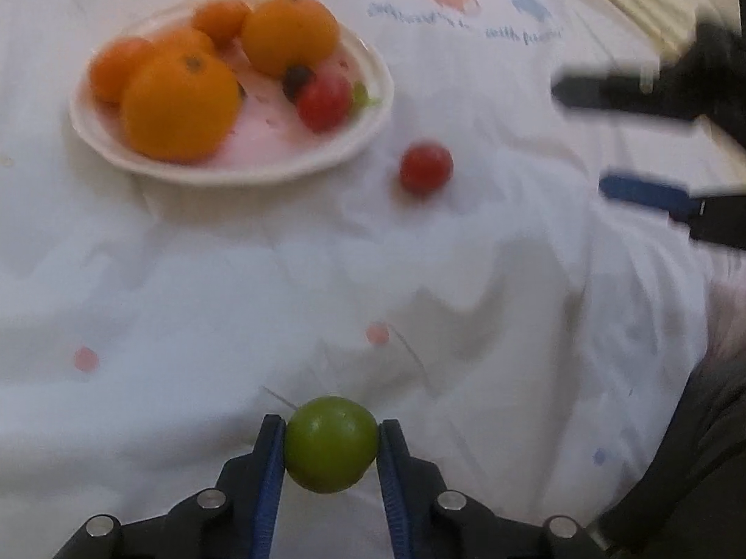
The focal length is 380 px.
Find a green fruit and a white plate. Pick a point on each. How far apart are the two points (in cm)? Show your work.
Green fruit: pixel (332, 436), depth ≈ 11.1 cm
White plate: pixel (95, 123), depth ≈ 14.8 cm
Difference in the image plane ≈ 19.1 cm
Depth difference = 14.8 - 11.1 = 3.7 cm
Straight-line distance = sqrt(difference in the image plane^2 + depth difference^2) = sqrt(19.1^2 + 3.7^2) = 19.5 cm
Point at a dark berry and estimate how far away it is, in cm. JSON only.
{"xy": [298, 76], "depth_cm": 18.9}
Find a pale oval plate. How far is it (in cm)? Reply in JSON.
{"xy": [267, 148], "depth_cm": 18.9}
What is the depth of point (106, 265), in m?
0.15
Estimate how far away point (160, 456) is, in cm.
13.0
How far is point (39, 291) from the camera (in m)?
0.14
